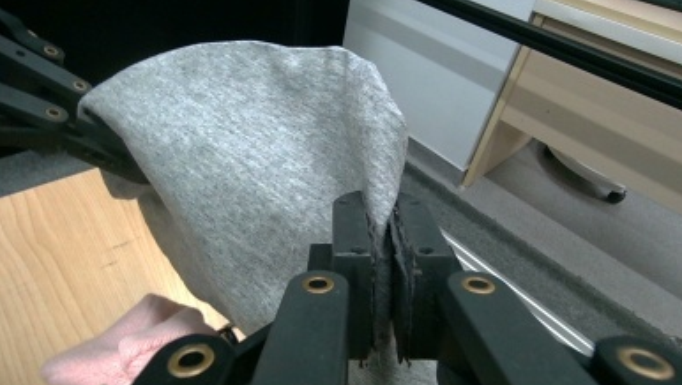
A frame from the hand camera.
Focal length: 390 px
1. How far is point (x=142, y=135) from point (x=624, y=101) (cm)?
around 125.7 centimeters
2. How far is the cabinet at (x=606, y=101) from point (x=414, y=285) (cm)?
around 126.8 centimeters
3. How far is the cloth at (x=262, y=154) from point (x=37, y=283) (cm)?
around 38.3 centimeters
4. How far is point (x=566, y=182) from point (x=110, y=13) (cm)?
around 176.8 centimeters
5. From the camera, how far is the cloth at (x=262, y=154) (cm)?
around 13.8 centimeters
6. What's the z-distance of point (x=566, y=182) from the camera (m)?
around 1.623 meters
